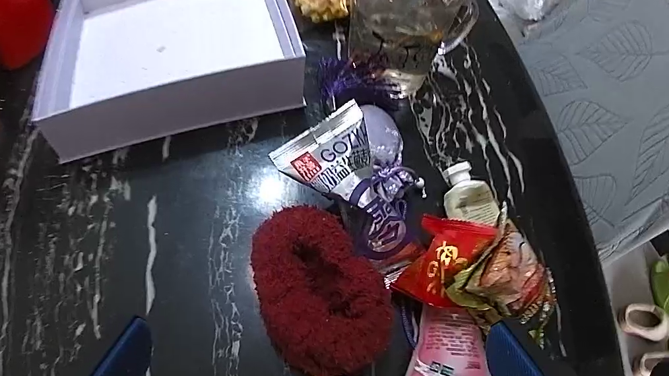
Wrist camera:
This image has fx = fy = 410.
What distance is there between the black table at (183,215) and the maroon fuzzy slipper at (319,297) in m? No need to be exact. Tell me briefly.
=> 0.13m or so.
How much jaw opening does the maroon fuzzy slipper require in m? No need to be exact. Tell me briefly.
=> Approximately 0.07m.
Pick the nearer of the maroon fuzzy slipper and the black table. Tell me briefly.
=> Pretty sure it's the maroon fuzzy slipper.
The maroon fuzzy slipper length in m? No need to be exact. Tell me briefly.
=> That's around 0.10m.
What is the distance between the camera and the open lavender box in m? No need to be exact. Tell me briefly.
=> It's about 0.36m away.
